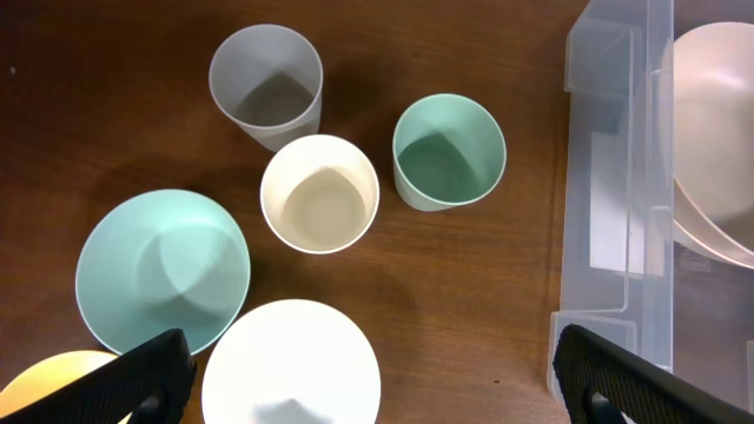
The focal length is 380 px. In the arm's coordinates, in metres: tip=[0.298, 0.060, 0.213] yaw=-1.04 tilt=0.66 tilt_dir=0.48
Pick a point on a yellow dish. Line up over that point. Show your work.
Yellow dish: pixel (43, 377)
Spot straight below the gripper: (365, 309)
Error right in the image ≈ -0.228 m
Error up in the image ≈ -0.046 m
Image right, in the arm's axes = (cos(yaw), sin(yaw)) = (cos(-1.04), sin(-1.04)) = (0.506, -0.862)
Image up, in the arm's axes = (-sin(yaw), cos(yaw)) = (0.862, 0.506)
Move = error right × image right + error up × image up = -0.228 × (0.506, -0.862) + (-0.046) × (0.862, 0.506) = (-0.155, 0.173) m
Target = tip + move = (0.298, 0.060) + (-0.155, 0.173) = (0.143, 0.233) m
Distance to move = √((-0.155)² + 0.173²) = 0.232 m
Lined up before moving (within 0.02 m)? 0.232 ≥ 0.02, so no
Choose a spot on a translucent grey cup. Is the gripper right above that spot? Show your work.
Translucent grey cup: pixel (265, 86)
Spot straight below the gripper: (365, 309)
Error right in the image ≈ -0.084 m
Error up in the image ≈ 0.180 m
Image right, in the arm's axes = (cos(yaw), sin(yaw)) = (cos(-1.04), sin(-1.04)) = (0.506, -0.862)
Image up, in the arm's axes = (-sin(yaw), cos(yaw)) = (0.862, 0.506)
Move = error right × image right + error up × image up = -0.084 × (0.506, -0.862) + 0.180 × (0.862, 0.506) = (0.113, 0.163) m
Target = tip + move = (0.298, 0.060) + (0.113, 0.163) = (0.411, 0.223) m
Distance to move = √(0.113² + 0.163²) = 0.198 m
Lined up (within 0.02 m)? 0.198 ≥ 0.02, so no
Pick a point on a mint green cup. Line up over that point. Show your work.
Mint green cup: pixel (449, 150)
Spot straight below the gripper: (365, 309)
Error right in the image ≈ 0.070 m
Error up in the image ≈ 0.133 m
Image right, in the arm's axes = (cos(yaw), sin(yaw)) = (cos(-1.04), sin(-1.04)) = (0.506, -0.862)
Image up, in the arm's axes = (-sin(yaw), cos(yaw)) = (0.862, 0.506)
Move = error right × image right + error up × image up = 0.070 × (0.506, -0.862) + 0.133 × (0.862, 0.506) = (0.150, 0.007) m
Target = tip + move = (0.298, 0.060) + (0.150, 0.007) = (0.448, 0.067) m
Distance to move = √(0.150² + 0.007²) = 0.150 m
Lined up before moving (within 0.02 m)? 0.150 ≥ 0.02, so no
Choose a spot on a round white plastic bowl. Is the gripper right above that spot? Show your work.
Round white plastic bowl: pixel (290, 368)
Spot straight below the gripper: (365, 309)
Error right in the image ≈ -0.057 m
Error up in the image ≈ -0.044 m
Image right, in the arm's axes = (cos(yaw), sin(yaw)) = (cos(-1.04), sin(-1.04)) = (0.506, -0.862)
Image up, in the arm's axes = (-sin(yaw), cos(yaw)) = (0.862, 0.506)
Move = error right × image right + error up × image up = -0.057 × (0.506, -0.862) + (-0.044) × (0.862, 0.506) = (-0.067, 0.027) m
Target = tip + move = (0.298, 0.060) + (-0.067, 0.027) = (0.231, 0.087) m
Distance to move = √((-0.067)² + 0.027²) = 0.072 m
Lined up (within 0.02 m)? 0.072 ≥ 0.02, so no
